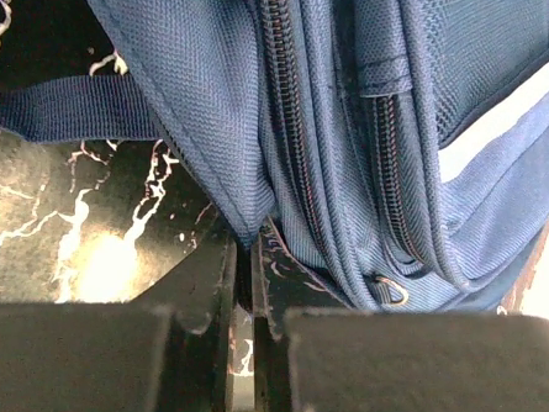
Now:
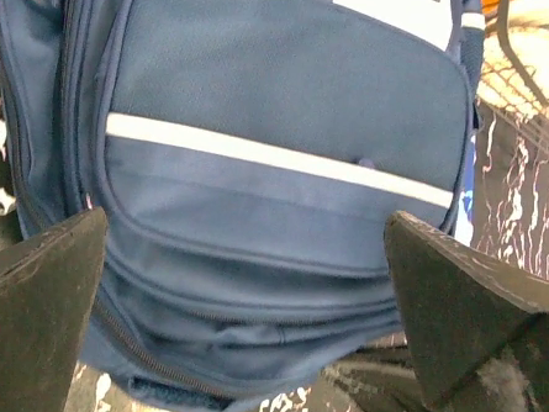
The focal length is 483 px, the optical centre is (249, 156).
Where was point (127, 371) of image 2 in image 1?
hidden
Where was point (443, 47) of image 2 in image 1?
out of view
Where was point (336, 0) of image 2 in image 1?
out of view
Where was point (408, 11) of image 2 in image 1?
out of view
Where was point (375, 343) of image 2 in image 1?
hidden
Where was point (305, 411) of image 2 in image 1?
hidden
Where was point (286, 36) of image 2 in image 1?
out of view
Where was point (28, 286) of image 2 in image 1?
on the gripper
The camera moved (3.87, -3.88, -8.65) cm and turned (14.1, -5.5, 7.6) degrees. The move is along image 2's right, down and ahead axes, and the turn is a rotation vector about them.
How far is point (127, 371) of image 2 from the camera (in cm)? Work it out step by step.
Same point in image 1: hidden, so can't triangulate
Estimated depth ≈ 24.4 cm
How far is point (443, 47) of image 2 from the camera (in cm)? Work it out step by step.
Same point in image 1: out of view, so can't triangulate
Estimated depth ≈ 34.0 cm
